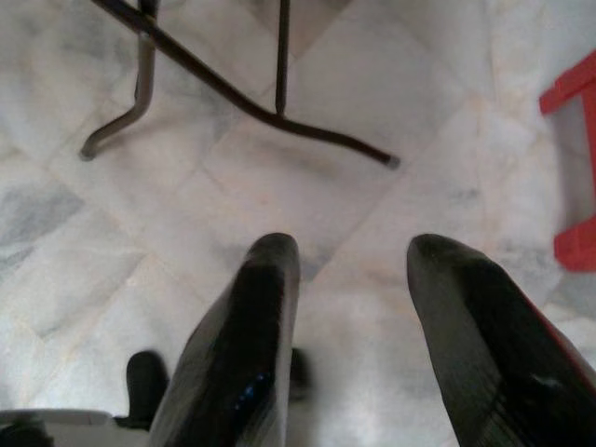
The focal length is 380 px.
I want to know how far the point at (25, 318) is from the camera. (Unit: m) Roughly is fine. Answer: 0.71 meters
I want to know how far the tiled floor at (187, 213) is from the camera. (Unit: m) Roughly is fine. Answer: 0.73 meters
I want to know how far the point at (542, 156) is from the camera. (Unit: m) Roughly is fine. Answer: 0.69 meters
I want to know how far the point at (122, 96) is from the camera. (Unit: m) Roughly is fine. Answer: 0.83 meters
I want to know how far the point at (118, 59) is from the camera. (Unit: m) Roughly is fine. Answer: 0.86 meters
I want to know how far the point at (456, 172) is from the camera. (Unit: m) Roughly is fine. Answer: 0.70 meters
